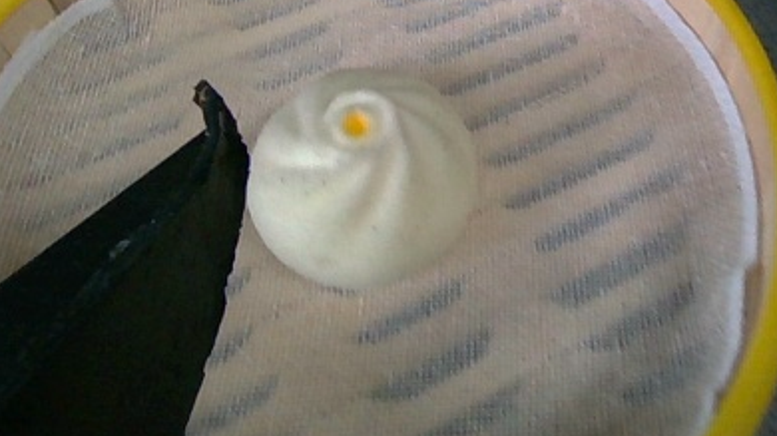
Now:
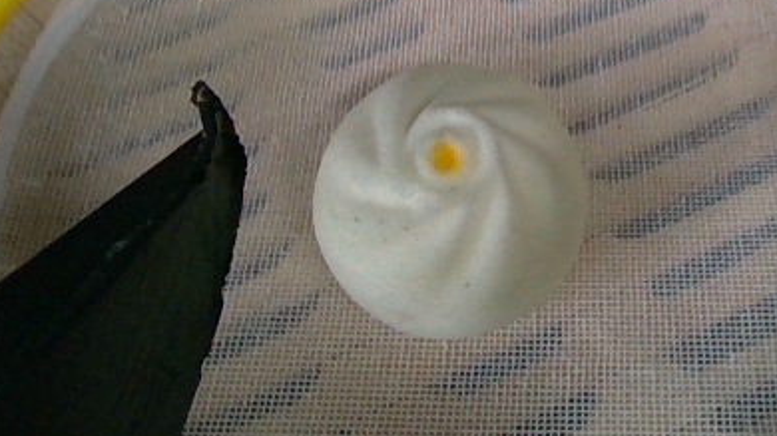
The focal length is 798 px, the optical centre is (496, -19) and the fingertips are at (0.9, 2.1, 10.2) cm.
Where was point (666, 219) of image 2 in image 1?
[546, 191]
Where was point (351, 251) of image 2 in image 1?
[278, 208]
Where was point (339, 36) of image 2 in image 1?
[270, 65]
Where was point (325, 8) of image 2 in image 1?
[257, 43]
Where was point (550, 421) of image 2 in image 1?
[451, 355]
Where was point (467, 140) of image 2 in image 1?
[373, 112]
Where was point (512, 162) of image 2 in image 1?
[411, 129]
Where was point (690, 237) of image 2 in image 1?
[566, 204]
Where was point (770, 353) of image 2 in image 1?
[633, 288]
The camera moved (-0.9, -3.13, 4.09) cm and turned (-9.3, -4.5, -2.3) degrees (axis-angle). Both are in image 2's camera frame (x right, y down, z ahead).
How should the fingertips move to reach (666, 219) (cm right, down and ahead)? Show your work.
Match in image 1: (546, 191)
Lens distortion: small
Without the rotation = (546, 191) rotated by (9.3, 4.5, 2.3) degrees = (601, 61)
Disparity in y = 61 − 219 = -158 px
Pixels from centre = 61 − (-19) = 80 px
Depth = (focal length × move down − pixels from centre × move ahead) ÷ disparity = (798 × (-3.13) − 80 × 4.09) ÷ (-158) = (-2497.74 − 327.2) ÷ (-158) = -2824.94 ÷ (-158) = 17.9 cm
Right of the camera = (x − centre x) × depth ÷ focal length = (666 − 496) × 17.9 ÷ 798 = 3.8 cm
Down from the camera = (y − centre y) × depth ÷ focal length = (219 − (-19)) × 17.9 ÷ 798 = 5.3 cm
From the fingertips = (right, down, depth) − fingertips = (3.8, 5.3, 17.9) − (0.9, 2.1, 10.2) = (2.9, 3.2, 7.7) cm
Between the fingers? no
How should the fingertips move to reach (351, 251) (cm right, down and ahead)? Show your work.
Match in image 1: (278, 208)
Lens distortion: small
Without the rotation = (278, 208) rotated by (9.3, 4.5, 2.3) degrees = (344, 63)
Disparity in y = 63 − 251 = -188 px
Pixels from centre = 63 − (-19) = 82 px
Depth = (focal length × move down − pixels from centre × move ahead) ÷ disparity = (798 × (-3.13) − 82 × 4.09) ÷ (-188) = (-2497.74 − 335.38) ÷ (-188) = -2833.12 ÷ (-188) = 15.1 cm
Right of the camera = (x − centre x) × depth ÷ focal length = (351 − 496) × 15.1 ÷ 798 = -2.7 cm
Down from the camera = (y − centre y) × depth ÷ focal length = (251 − (-19)) × 15.1 ÷ 798 = 5.1 cm
From the fingertips = (right, down, depth) − fingertips = (-2.7, 5.1, 15.1) − (0.9, 2.1, 10.2) = (-3.6, 3.0, 4.9) cm
Between the fingers? no
